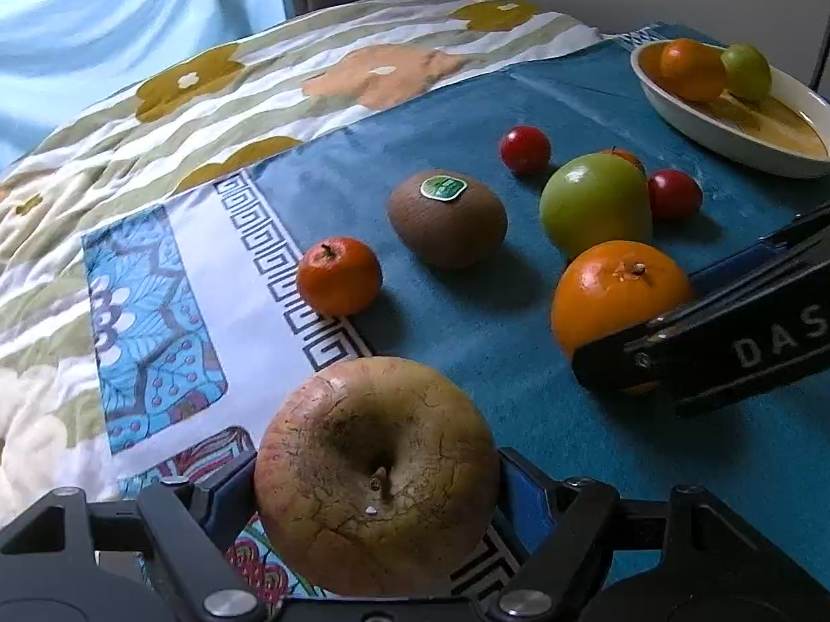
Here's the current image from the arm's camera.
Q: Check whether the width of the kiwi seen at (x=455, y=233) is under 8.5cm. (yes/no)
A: yes
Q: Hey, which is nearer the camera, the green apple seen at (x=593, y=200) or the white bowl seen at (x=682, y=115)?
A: the green apple
